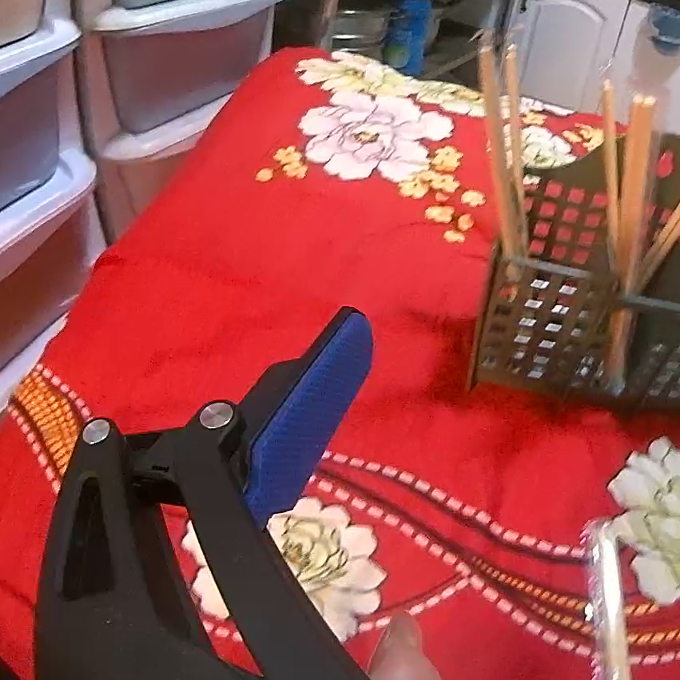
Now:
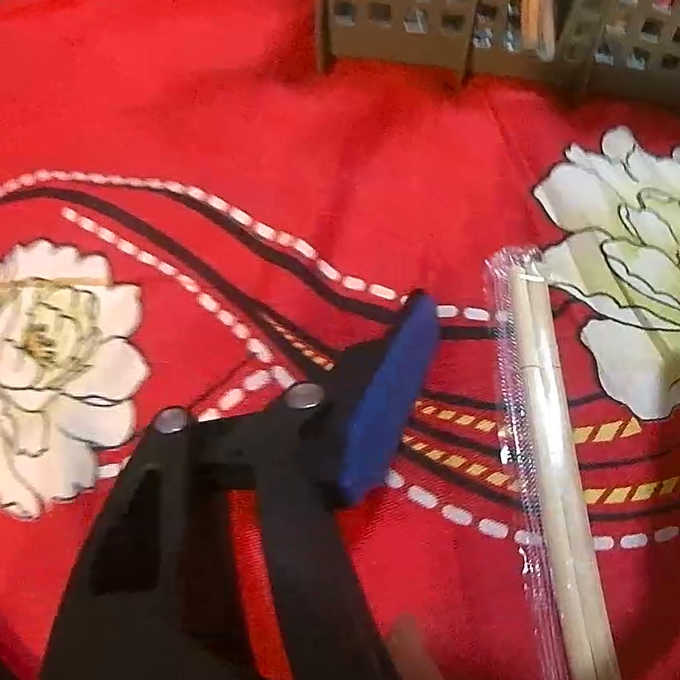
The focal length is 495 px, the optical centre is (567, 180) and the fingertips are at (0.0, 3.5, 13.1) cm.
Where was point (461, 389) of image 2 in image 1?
[568, 588]
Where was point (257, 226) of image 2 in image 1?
[450, 500]
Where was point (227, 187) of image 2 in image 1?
[423, 473]
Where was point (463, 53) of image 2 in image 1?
[564, 390]
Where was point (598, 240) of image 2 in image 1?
[643, 513]
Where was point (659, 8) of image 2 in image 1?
out of view
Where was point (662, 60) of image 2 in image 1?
out of view
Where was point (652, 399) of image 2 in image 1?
[666, 594]
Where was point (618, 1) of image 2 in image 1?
[666, 366]
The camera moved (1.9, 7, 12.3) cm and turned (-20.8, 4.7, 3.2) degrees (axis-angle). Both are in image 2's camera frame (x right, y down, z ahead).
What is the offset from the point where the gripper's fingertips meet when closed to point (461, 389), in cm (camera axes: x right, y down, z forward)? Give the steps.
In image 1: (568, 588)
Lens distortion: too large to triangulate
Depth by eye ≈ 11.2 cm
Right of the camera ≈ -2.6 cm
Down from the camera ≈ 5.2 cm
Offset = (right, down, depth) - fingertips = (-2.6, 5.2, 11.2) - (0.0, 3.5, 13.1) = (-2.6, 1.7, -1.9) cm
Between the fingers? maybe
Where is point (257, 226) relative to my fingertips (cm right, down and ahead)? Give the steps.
In image 1: (450, 500)
Lens distortion: too large to triangulate
Depth by eye ≈ 12.4 cm
Right of the camera ≈ -9.1 cm
Down from the camera ≈ 1.4 cm
Offset = (right, down, depth) - fingertips = (-9.1, 1.4, 12.4) - (0.0, 3.5, 13.1) = (-9.1, -2.1, -0.7) cm
Between the fingers? no
